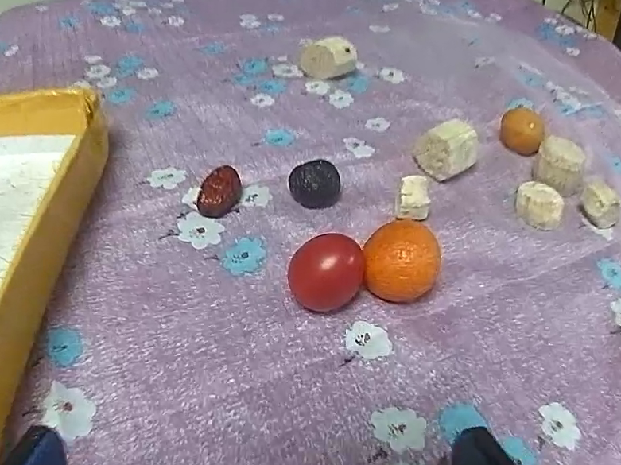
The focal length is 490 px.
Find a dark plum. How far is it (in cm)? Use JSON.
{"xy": [314, 183], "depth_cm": 23.1}
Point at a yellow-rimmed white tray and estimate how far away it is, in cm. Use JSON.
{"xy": [86, 154], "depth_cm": 23.0}
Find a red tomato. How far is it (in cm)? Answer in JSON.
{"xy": [326, 272], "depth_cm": 18.3}
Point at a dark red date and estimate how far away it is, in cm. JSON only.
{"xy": [218, 189], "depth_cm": 23.3}
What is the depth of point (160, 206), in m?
0.246
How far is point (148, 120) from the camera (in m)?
0.306
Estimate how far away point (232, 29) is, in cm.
43.2
